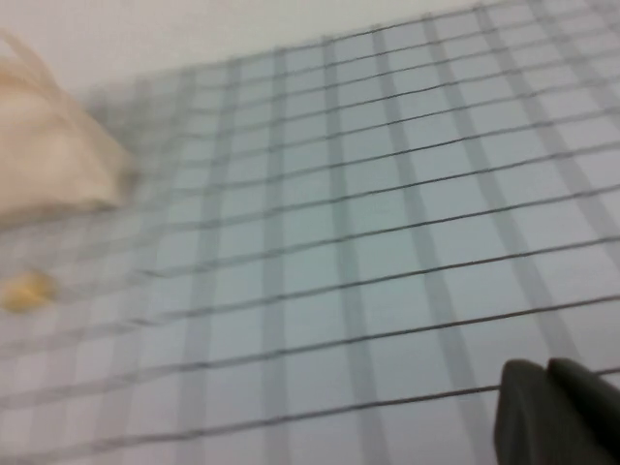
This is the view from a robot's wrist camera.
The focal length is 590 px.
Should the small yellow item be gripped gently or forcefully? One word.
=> Gently
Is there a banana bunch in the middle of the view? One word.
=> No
Report the depth value at the spot at pixel <27, 291>. (Unit: inches)
=> 16.7
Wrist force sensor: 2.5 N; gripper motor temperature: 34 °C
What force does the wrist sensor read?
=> 2.5 N
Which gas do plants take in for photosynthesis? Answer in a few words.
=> Carbon dioxide
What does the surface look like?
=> It is a pale surface with a grid of dark lines.
How far is the spot at pixel <49, 155> to the spot at pixel <27, 291>? (Unit: inches)
=> 4.2
